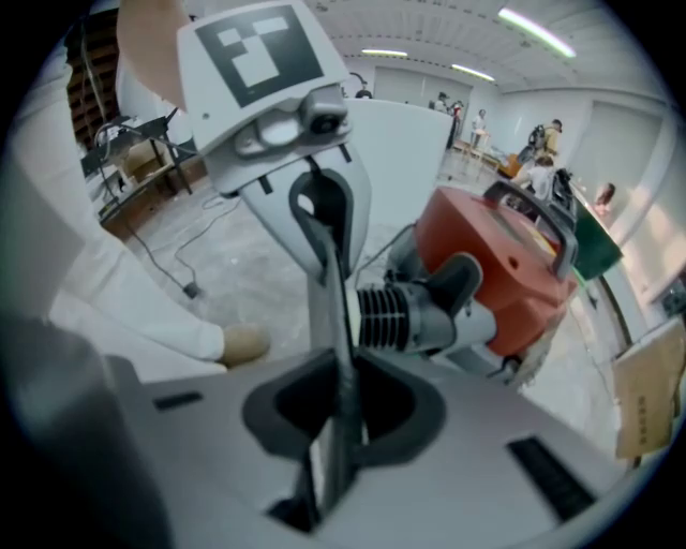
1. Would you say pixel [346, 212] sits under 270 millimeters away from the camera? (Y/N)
Y
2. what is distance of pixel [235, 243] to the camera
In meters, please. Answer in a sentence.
Pixel [235, 243] sits 0.753 meters from the camera.
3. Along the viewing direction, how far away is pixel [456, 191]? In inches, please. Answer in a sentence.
Relative to the camera, pixel [456, 191] sits at a depth of 6.6 inches.
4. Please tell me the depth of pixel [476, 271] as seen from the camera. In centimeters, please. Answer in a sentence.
Pixel [476, 271] is at a depth of 8.7 centimeters.
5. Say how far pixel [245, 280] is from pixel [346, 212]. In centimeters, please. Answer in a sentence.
The 3D distance between pixel [245, 280] and pixel [346, 212] comes to 65.7 centimeters.
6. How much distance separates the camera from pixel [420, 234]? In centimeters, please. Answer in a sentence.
Pixel [420, 234] sits 17.9 centimeters from the camera.
